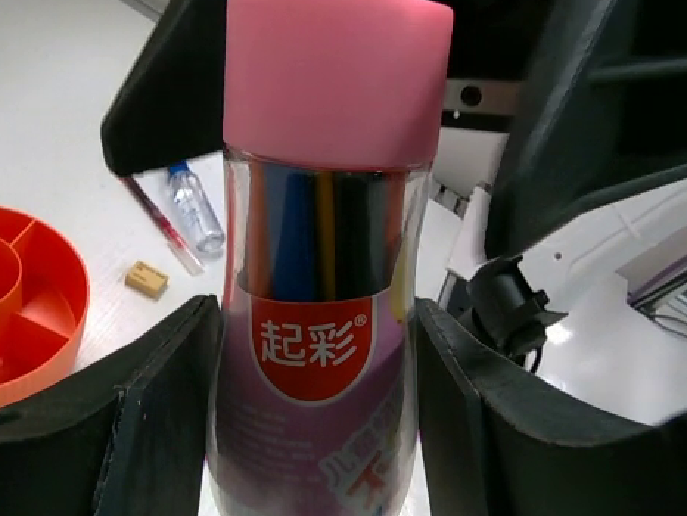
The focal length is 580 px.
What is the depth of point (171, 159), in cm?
13.1
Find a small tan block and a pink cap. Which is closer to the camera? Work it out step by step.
Small tan block: at (143, 277), depth ~ 53.4 cm
Pink cap: at (336, 52), depth ~ 9.2 cm
Depths: 9.2 < 53.4
Closer to the camera: pink cap
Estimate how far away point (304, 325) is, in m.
0.106
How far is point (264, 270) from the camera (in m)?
0.105
